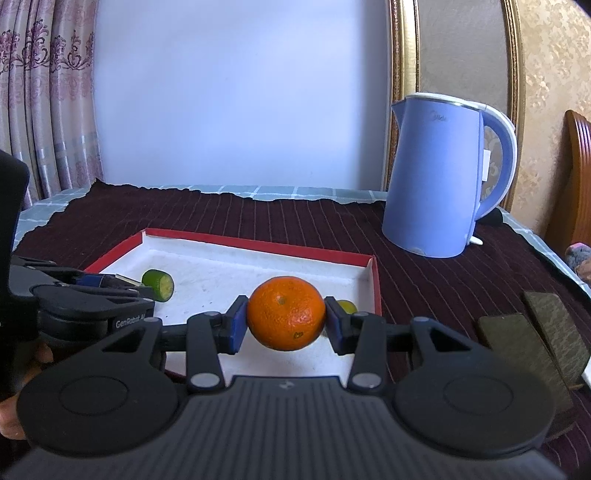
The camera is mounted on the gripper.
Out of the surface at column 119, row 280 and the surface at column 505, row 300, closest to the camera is the surface at column 119, row 280.
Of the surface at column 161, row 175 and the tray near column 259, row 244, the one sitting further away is the surface at column 161, row 175.
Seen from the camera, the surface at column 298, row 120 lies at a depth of 31.8 inches.
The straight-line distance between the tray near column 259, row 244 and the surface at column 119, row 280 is 6.8 inches.
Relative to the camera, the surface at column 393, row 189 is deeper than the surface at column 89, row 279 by 8.9 inches.
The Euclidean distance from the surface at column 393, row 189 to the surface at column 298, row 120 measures 20.1 inches.
